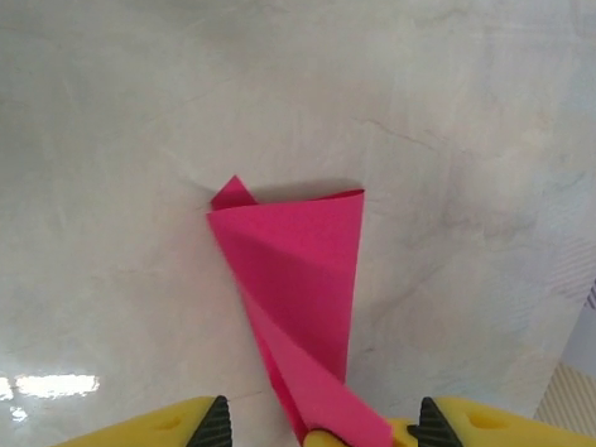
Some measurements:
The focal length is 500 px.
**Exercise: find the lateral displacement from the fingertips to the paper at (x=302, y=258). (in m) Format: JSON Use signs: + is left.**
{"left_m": 0.007}

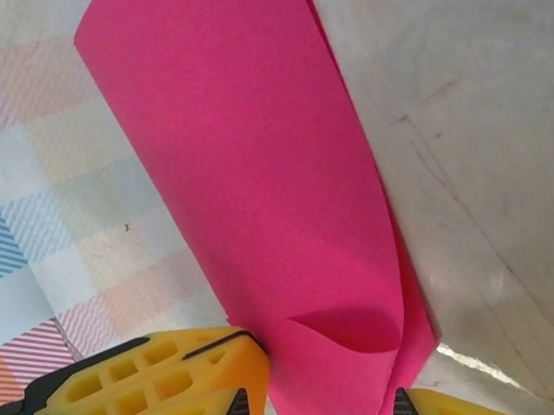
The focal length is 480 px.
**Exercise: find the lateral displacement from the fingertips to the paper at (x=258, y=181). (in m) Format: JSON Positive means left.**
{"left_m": 0.015}

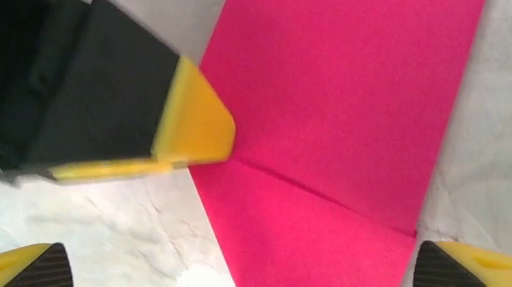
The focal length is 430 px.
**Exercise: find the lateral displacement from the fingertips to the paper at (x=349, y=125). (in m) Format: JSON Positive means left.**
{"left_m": -0.043}

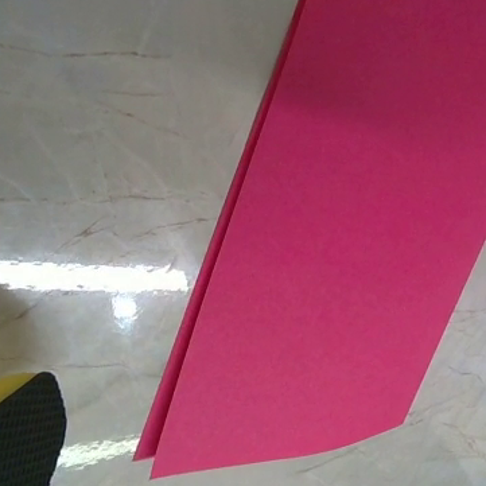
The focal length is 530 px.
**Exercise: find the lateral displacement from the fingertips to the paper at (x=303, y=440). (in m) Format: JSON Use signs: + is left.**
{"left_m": -0.002}

